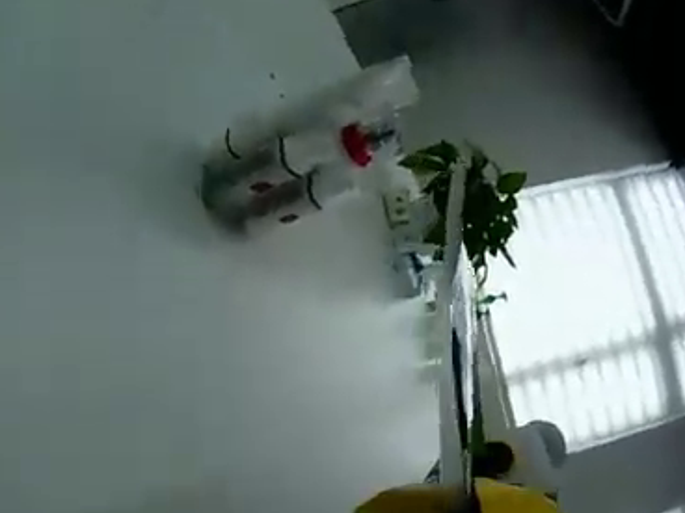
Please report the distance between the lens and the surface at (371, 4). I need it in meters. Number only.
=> 3.089
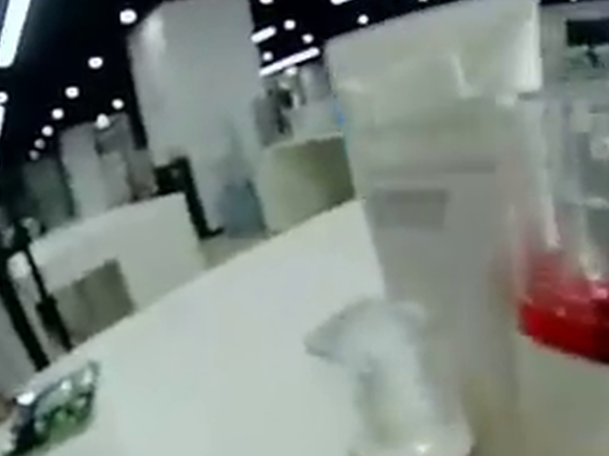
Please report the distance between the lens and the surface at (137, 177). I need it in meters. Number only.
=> 5.393
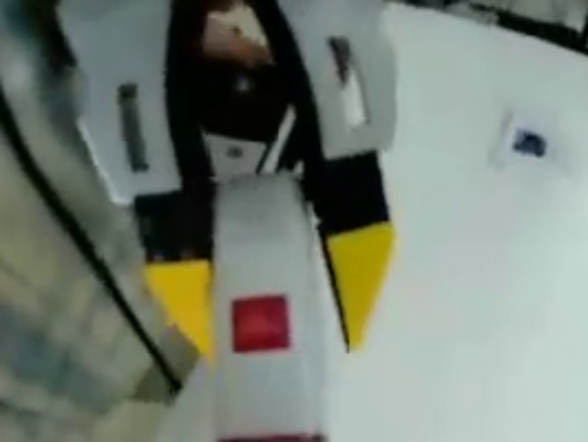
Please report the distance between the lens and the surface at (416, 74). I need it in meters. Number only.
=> 0.332
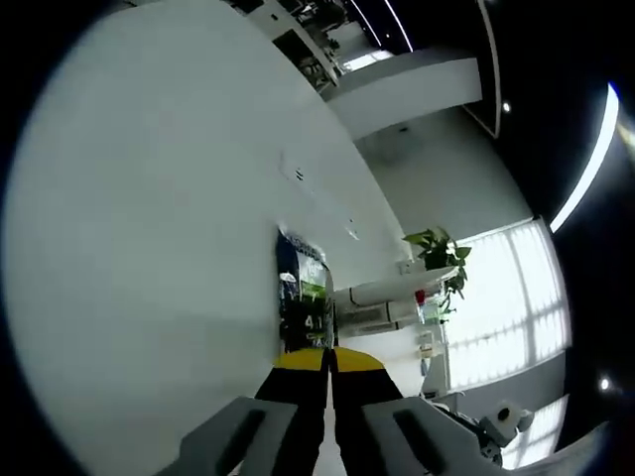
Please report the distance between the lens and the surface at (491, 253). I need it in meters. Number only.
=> 1.889
